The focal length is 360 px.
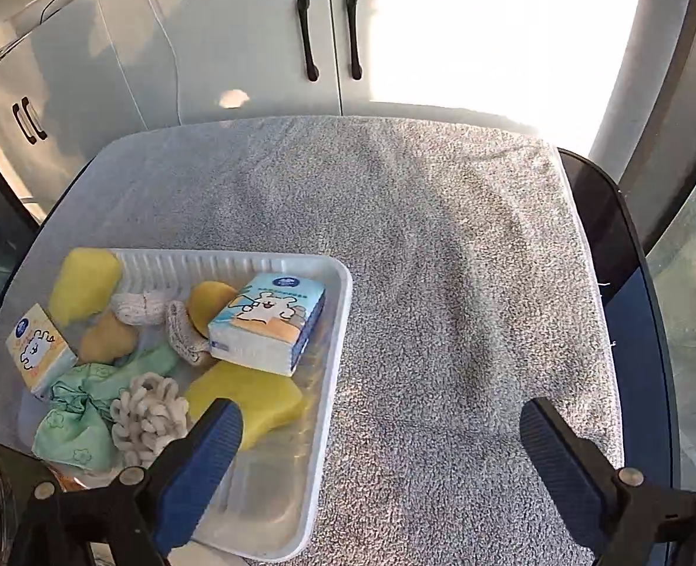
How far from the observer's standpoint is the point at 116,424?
0.189 meters

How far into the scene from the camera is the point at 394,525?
17.3 cm

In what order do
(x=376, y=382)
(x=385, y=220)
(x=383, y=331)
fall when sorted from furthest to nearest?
(x=385, y=220), (x=383, y=331), (x=376, y=382)

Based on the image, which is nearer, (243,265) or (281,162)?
(243,265)

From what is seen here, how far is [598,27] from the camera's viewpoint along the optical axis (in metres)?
0.288

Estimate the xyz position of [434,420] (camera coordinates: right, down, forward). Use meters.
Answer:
(0.053, 0.085, 0.207)

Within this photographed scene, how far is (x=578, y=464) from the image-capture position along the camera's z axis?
65mm

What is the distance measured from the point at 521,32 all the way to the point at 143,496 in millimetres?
527

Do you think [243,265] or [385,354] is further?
[243,265]

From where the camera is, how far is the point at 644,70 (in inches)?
11.86

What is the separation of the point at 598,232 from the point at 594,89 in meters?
0.252

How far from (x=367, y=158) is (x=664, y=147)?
1.354 feet

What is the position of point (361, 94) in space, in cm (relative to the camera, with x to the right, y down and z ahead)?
(1.4, -27.1, 46.8)

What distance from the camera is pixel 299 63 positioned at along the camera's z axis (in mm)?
437

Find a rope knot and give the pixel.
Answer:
[150,415]

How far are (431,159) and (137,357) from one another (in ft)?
1.072

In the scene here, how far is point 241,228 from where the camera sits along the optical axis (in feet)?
1.045

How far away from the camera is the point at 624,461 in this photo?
0.172 metres
